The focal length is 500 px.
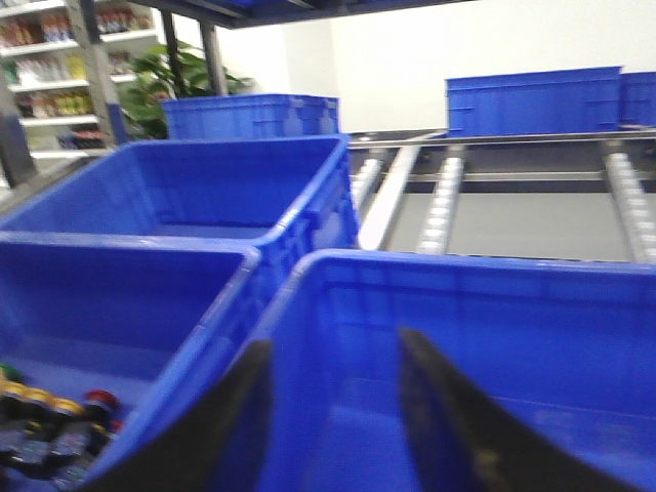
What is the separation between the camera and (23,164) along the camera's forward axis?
1.230 meters

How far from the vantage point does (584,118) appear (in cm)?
122.0

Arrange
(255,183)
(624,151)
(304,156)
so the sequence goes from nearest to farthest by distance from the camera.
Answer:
1. (304,156)
2. (255,183)
3. (624,151)

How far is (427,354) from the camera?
0.104 metres

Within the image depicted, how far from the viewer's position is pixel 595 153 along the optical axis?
93.6cm

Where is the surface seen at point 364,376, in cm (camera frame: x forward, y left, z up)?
(53.4, -3.5, -15.1)

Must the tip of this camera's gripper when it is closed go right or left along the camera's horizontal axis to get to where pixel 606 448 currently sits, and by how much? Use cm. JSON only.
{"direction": "right", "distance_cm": 3.7}

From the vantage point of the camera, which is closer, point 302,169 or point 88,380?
point 88,380

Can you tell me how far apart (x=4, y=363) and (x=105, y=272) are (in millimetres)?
194

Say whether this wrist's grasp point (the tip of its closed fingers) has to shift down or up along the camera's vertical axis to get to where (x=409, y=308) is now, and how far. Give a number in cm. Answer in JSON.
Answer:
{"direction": "down", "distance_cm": 3.7}

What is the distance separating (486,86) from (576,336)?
3.252 feet

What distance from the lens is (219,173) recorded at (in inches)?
33.79

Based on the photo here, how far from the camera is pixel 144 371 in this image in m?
0.596

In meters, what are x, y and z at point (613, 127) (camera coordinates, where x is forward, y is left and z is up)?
(1.206, -0.670, 0.255)

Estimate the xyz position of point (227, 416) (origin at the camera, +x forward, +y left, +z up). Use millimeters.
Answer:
(89, 18, -32)

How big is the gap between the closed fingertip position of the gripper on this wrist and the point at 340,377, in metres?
0.430

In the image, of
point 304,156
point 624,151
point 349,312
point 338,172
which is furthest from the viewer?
point 624,151

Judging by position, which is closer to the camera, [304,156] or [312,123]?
[304,156]

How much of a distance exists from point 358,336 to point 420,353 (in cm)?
41.2

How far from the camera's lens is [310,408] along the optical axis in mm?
464

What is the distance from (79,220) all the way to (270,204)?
0.973ft

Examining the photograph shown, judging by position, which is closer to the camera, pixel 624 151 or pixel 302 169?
pixel 302 169

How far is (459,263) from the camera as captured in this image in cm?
42.9

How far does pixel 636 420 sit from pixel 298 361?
0.300 m

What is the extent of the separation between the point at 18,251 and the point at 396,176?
610 millimetres

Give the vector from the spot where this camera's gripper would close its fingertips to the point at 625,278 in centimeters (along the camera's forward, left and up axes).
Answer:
(26.9, -22.3, -0.1)

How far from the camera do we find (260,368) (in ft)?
0.328
